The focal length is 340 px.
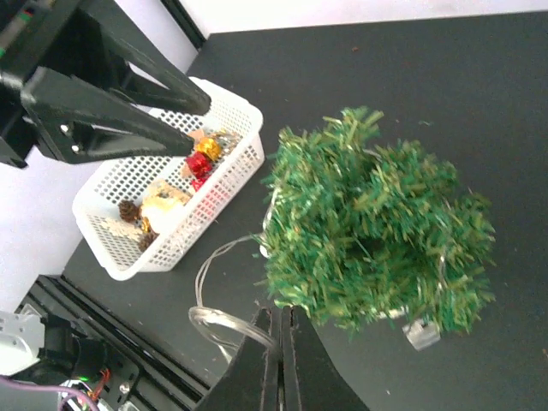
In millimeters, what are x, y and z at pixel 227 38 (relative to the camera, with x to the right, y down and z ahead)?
(-113, -439, 868)

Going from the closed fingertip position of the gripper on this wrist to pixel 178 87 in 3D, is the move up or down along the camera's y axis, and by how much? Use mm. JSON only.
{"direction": "up", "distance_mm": 101}

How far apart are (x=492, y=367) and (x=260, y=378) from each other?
402mm

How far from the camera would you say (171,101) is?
20.6 cm

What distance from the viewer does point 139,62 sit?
0.180 m

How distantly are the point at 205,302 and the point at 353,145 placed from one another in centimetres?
39.6

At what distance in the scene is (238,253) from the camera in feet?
1.829

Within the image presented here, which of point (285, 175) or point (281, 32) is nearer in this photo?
point (285, 175)

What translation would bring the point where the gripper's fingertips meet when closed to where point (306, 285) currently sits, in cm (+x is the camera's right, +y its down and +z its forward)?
(2.3, 2.3, 14.5)

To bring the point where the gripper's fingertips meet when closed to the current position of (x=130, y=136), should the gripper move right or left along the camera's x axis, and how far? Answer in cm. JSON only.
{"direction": "left", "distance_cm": 8.4}

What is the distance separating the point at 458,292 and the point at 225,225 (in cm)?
42.2

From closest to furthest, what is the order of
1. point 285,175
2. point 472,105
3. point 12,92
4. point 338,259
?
point 12,92 → point 338,259 → point 285,175 → point 472,105

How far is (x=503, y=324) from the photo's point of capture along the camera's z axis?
0.366 m

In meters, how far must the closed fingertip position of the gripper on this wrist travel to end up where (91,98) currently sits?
0.138

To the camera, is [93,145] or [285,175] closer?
[93,145]

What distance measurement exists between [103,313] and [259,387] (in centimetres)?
67.3

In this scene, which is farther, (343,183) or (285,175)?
(285,175)

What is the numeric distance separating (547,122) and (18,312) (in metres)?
1.024

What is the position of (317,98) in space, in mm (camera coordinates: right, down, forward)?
(88, -204, 635)

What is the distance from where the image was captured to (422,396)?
0.368 metres

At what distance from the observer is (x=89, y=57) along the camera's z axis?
0.622 ft

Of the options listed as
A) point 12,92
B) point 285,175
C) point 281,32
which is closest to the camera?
point 12,92

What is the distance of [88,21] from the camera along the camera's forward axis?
169 mm

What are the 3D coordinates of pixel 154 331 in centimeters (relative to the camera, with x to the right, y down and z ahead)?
(-19.6, 21.1, 56.2)

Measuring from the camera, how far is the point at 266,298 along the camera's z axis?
500 mm

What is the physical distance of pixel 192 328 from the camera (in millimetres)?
533

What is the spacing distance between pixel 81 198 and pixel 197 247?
0.829ft
